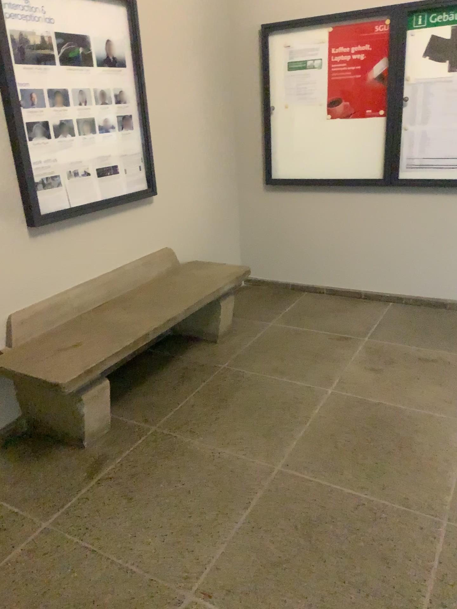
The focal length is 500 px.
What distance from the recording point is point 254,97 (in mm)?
3875

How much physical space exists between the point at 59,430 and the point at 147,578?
100 cm

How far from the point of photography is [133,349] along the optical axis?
2.48 m

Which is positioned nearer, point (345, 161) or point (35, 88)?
point (35, 88)

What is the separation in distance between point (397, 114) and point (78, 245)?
7.29 feet

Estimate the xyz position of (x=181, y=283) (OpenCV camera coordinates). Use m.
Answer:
(-0.29, -0.09, 3.17)

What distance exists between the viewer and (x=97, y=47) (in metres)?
2.72

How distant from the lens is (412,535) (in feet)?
5.91

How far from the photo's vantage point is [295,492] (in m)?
2.04

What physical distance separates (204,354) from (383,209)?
1682mm

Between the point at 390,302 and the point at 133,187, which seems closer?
the point at 133,187

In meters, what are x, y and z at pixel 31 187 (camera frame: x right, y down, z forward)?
(-0.95, -0.53, 2.44)

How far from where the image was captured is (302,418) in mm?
2512

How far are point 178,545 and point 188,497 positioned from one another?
0.80 feet

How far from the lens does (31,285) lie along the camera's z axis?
2553 mm

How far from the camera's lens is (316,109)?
3.65 metres

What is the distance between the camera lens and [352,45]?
3398mm

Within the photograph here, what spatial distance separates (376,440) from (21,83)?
229 centimetres

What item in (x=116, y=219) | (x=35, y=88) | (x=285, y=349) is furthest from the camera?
(x=285, y=349)

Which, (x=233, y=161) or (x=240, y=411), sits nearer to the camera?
(x=240, y=411)

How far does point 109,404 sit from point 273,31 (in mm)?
2827

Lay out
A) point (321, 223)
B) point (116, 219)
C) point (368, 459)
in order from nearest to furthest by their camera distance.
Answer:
point (368, 459), point (116, 219), point (321, 223)

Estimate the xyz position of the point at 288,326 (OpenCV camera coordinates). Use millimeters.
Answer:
(426, 198, 3553)
